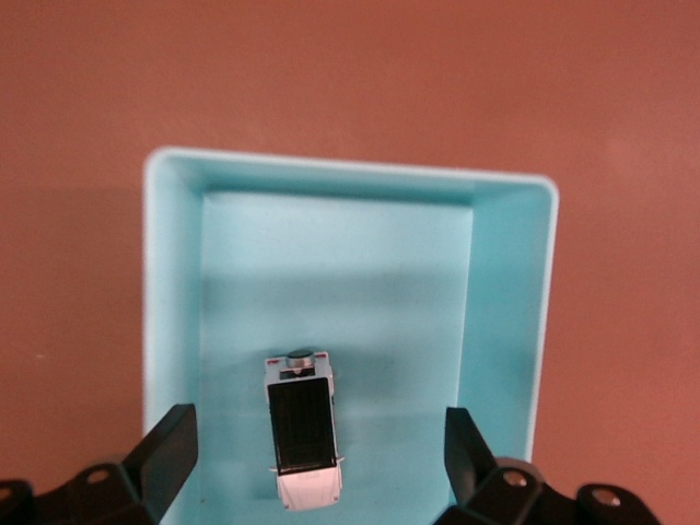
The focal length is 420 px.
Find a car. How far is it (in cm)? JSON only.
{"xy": [300, 388], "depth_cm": 30.1}
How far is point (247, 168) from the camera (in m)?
0.26
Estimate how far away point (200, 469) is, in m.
0.34
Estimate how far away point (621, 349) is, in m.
0.39
